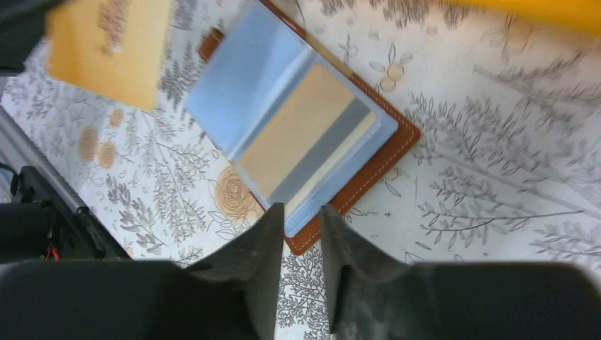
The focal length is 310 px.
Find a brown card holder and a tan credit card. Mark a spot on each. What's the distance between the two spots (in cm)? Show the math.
Brown card holder: pixel (403, 139), depth ~ 16.4 cm
Tan credit card: pixel (107, 33), depth ~ 13.6 cm
Difference across the image ~ 14.9 cm
Depth difference = 16.4 - 13.6 = 2.8 cm
Distance = sqrt(difference across the image**2 + depth difference**2) = sqrt(14.9**2 + 2.8**2) = 15.2 cm
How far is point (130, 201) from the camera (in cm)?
28.6
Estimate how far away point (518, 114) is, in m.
0.146
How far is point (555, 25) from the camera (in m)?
0.141
